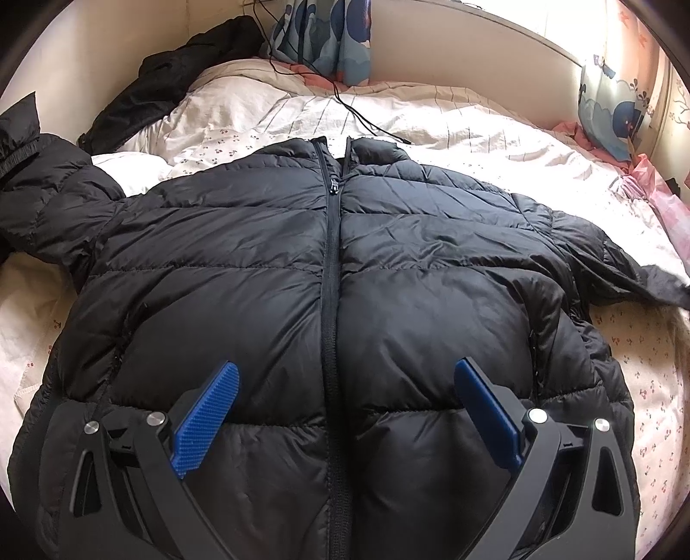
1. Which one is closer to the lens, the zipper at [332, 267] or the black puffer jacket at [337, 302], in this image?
The black puffer jacket.
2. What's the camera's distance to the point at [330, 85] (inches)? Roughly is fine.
23 in.
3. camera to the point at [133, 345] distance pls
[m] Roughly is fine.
0.13 m.
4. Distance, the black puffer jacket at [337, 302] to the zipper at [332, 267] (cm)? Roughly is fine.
4 cm.
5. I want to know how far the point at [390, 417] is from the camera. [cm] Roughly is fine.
10 cm.
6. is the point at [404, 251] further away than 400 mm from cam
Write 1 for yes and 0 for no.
0
